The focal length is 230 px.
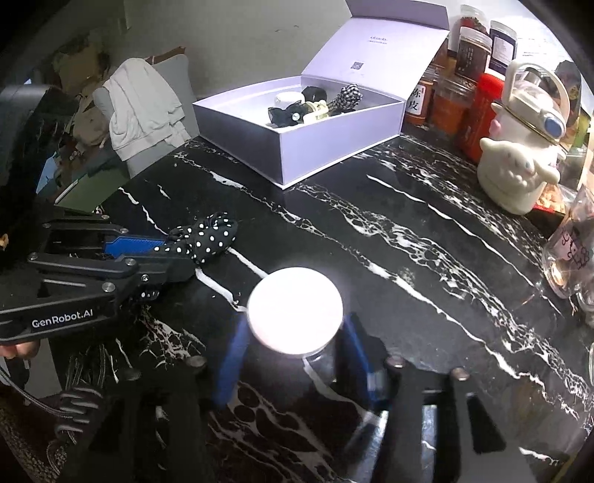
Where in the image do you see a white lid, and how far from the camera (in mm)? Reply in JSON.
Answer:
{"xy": [294, 308], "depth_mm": 117}

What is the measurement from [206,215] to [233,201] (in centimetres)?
2.9

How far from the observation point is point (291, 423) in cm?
10.0

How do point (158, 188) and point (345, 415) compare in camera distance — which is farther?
point (158, 188)

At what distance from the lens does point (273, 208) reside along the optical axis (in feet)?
0.641

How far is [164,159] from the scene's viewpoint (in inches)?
10.94

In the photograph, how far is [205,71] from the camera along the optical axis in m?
0.735

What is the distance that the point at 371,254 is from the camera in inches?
6.43

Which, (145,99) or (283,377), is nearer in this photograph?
(283,377)

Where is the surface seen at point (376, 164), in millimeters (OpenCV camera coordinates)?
(94, -107, 236)

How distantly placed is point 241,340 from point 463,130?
420 mm

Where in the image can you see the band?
(207, 237)

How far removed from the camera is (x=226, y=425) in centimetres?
9.9

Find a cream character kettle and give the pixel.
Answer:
(519, 163)

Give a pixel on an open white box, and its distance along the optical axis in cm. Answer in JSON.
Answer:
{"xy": [334, 148], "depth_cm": 21.8}

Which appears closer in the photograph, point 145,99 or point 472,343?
point 472,343

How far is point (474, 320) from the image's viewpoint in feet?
0.411

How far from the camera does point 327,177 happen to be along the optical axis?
0.220m

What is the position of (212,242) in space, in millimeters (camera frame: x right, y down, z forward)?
(-58, -10, 151)

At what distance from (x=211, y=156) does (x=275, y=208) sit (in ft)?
0.468

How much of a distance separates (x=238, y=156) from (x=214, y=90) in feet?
3.009
